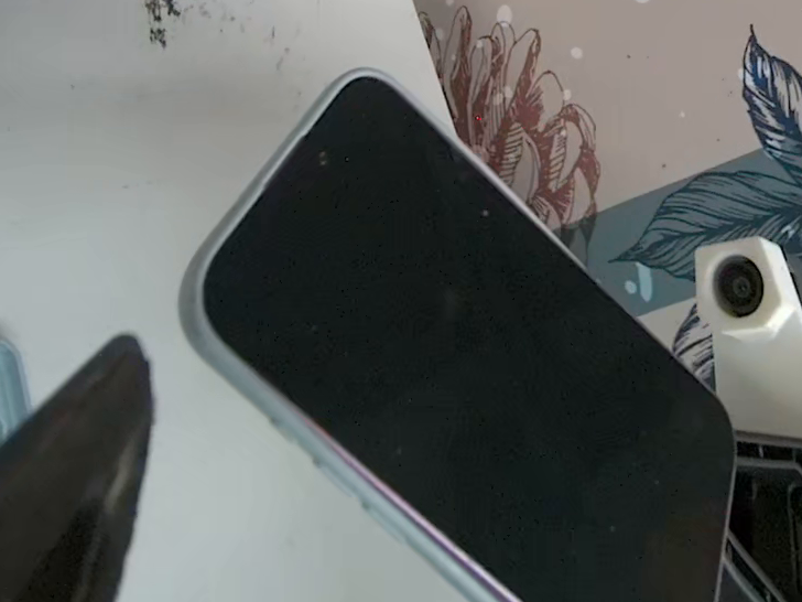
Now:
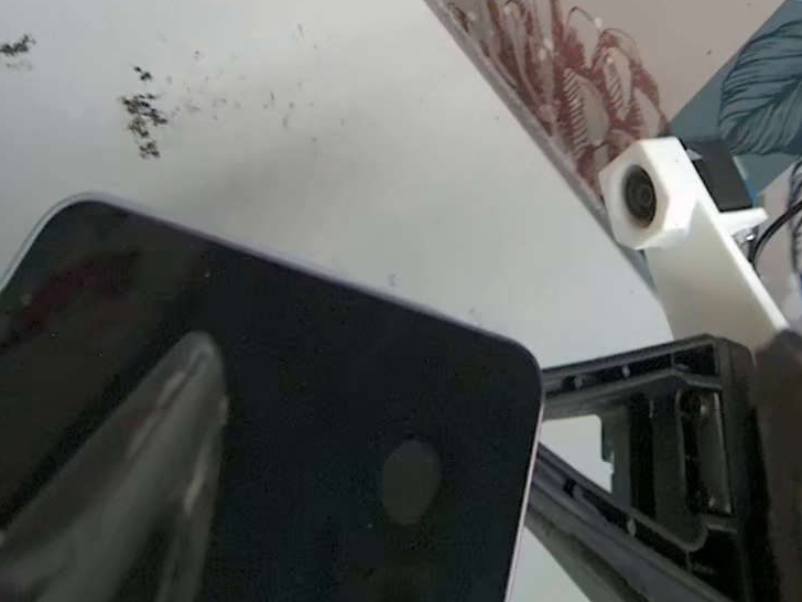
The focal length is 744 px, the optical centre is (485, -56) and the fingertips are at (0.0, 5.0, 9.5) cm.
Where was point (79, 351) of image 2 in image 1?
[365, 230]
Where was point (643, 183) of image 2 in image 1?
[744, 277]
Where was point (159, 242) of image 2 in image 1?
[442, 156]
